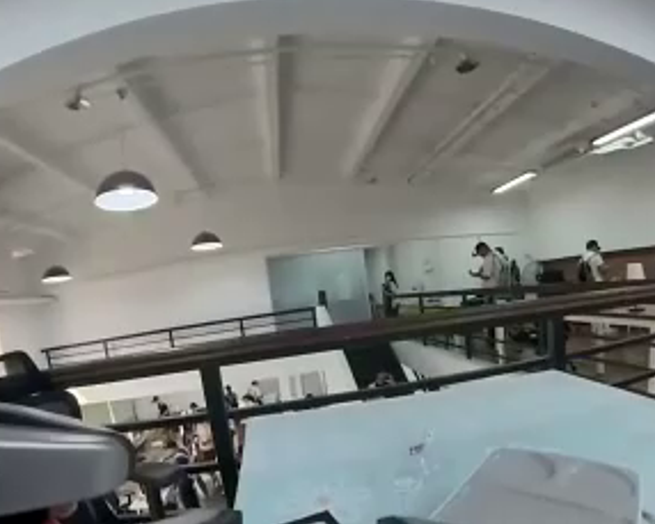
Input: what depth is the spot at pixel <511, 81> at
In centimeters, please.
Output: 386.7 cm
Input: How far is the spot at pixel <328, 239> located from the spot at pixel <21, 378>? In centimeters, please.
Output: 534.8 cm
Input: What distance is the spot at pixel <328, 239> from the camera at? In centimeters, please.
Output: 606.8 cm
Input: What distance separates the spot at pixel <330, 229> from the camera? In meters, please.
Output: 6.087 m
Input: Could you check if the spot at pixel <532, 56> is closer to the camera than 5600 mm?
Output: Yes
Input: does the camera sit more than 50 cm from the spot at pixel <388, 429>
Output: Yes
